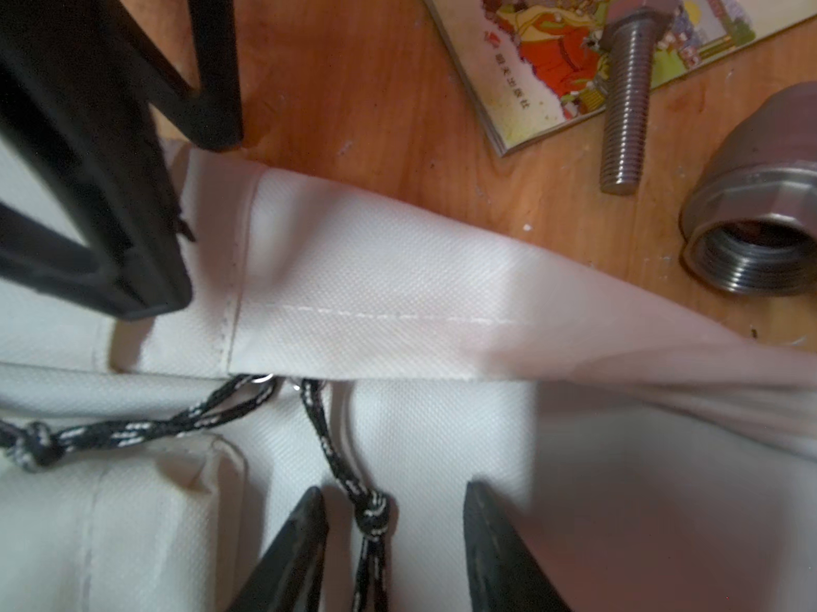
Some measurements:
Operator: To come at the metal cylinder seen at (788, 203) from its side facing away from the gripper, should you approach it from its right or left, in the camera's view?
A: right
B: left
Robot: A
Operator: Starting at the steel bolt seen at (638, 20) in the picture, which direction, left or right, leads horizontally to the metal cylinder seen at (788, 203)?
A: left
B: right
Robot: B
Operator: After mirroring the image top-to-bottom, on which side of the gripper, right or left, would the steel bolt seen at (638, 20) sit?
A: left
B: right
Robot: B
